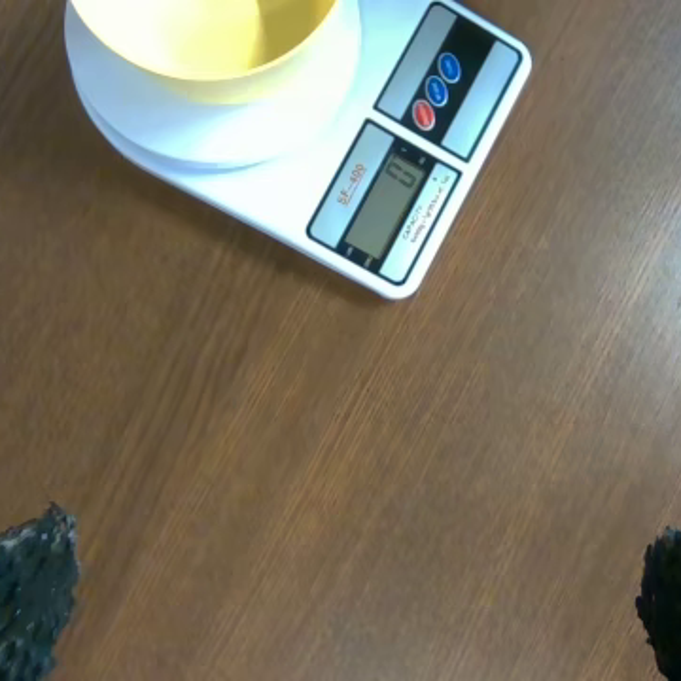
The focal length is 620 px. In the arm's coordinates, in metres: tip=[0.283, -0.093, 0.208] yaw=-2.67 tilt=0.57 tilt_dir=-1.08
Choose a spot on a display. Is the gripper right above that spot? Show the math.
Display: pixel (400, 180)
Where the gripper would land: (371, 456)
Gap right in the image ~ 0.013 m
Gap up in the image ~ 0.138 m
Image right, in the arm's axes = (cos(yaw), sin(yaw)) = (cos(-2.67), sin(-2.67)) = (-0.891, -0.454)
Image up, in the arm's axes = (-sin(yaw), cos(yaw)) = (0.454, -0.891)
Move = gap right * image right + gap up * image up = 0.013 * (-0.891, -0.454) + 0.138 * (0.454, -0.891) = (0.051, -0.129) m
Target = tip + move = (0.283, -0.093) + (0.051, -0.129) = (0.334, -0.222) m
Distance to move = sqrt(0.051**2 + (-0.129)**2) = 0.139 m
Lined up (within 0.02 m)? 0.139 >= 0.02, so no
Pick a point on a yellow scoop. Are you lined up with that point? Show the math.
Yellow scoop: pixel (224, 46)
Where the gripper would land: (371, 456)
Gap right in the image ~ -0.071 m
Gap up in the image ~ 0.195 m
Image right, in the arm's axes = (cos(yaw), sin(yaw)) = (cos(-2.67), sin(-2.67)) = (-0.891, -0.454)
Image up, in the arm's axes = (-sin(yaw), cos(yaw)) = (0.454, -0.891)
Move = gap right * image right + gap up * image up = -0.071 * (-0.891, -0.454) + 0.195 * (0.454, -0.891) = (0.152, -0.142) m
Target = tip + move = (0.283, -0.093) + (0.152, -0.142) = (0.435, -0.235) m
Distance to move = sqrt(0.152**2 + (-0.142)**2) = 0.208 m
Lined up (within 0.02 m)? 0.208 >= 0.02, so no
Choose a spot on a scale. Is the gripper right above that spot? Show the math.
Scale: pixel (341, 161)
Where the gripper would land: (371, 456)
Gap right in the image ~ -0.017 m
Gap up in the image ~ 0.145 m
Image right, in the arm's axes = (cos(yaw), sin(yaw)) = (cos(-2.67), sin(-2.67)) = (-0.891, -0.454)
Image up, in the arm's axes = (-sin(yaw), cos(yaw)) = (0.454, -0.891)
Move = gap right * image right + gap up * image up = -0.017 * (-0.891, -0.454) + 0.145 * (0.454, -0.891) = (0.081, -0.121) m
Target = tip + move = (0.283, -0.093) + (0.081, -0.121) = (0.364, -0.214) m
Distance to move = sqrt(0.081**2 + (-0.121)**2) = 0.146 m
Lined up (within 0.02 m)? 0.146 >= 0.02, so no
